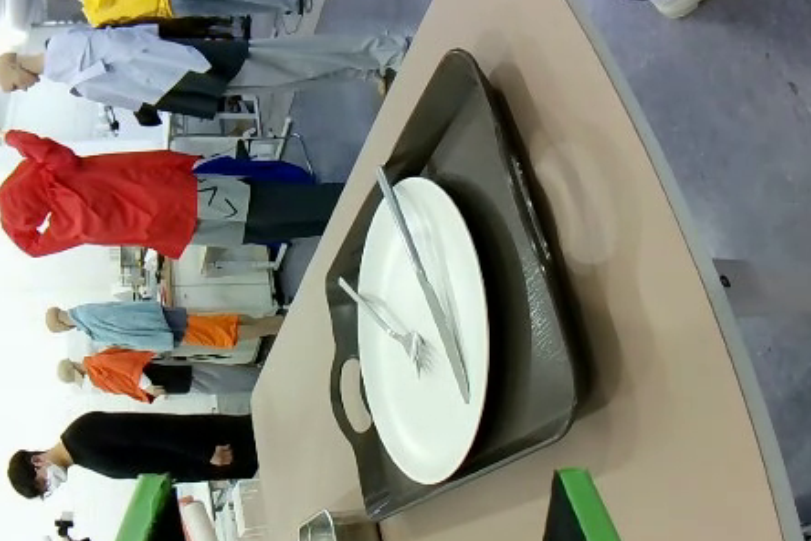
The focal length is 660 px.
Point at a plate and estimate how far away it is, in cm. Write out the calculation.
Location: (426, 424)
Endpoints: (423, 180), (423, 483)
Apparent size = 483 - 180 = 303 px
True size ≈ 25.2 cm
Distance = focal length · true size / apparent size = 660 · 25.2 / 303 = 54.9 cm
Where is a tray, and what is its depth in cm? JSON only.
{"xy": [459, 137], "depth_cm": 50.4}
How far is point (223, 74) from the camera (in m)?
2.212
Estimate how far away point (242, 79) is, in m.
2.286
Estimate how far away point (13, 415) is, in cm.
397.5
